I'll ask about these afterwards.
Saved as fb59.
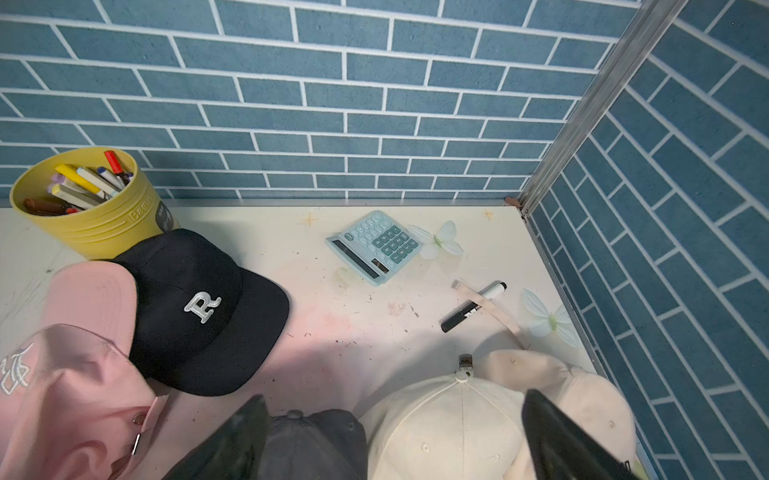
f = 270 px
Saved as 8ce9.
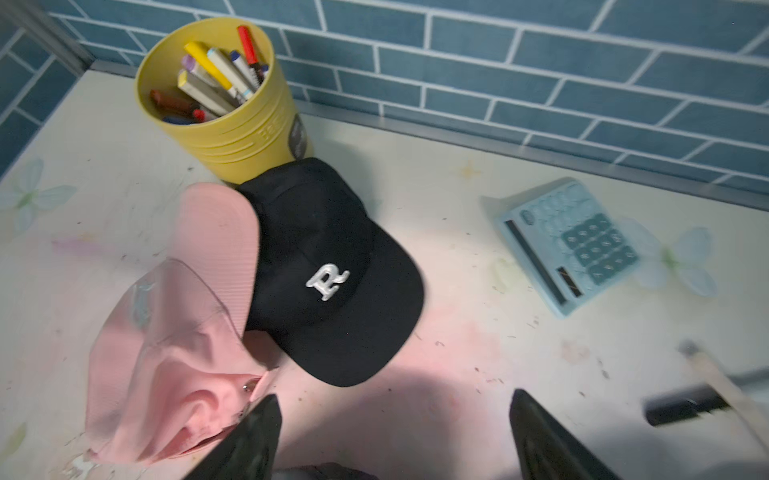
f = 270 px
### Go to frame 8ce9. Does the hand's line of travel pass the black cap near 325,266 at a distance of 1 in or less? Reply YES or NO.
NO

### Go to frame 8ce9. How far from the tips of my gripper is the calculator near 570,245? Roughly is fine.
I'd put it at 12 in.

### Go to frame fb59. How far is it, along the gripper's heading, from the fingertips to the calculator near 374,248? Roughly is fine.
About 15 in, forward only.

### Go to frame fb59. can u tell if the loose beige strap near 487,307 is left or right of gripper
Right, I think.

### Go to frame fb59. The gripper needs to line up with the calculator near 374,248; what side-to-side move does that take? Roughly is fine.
1 in left, more or less.

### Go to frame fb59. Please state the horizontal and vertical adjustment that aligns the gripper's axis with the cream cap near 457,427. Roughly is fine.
The move is 3 in right and 7 in down.

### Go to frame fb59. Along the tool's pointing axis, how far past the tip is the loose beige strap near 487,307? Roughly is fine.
12 in in the pointing direction.

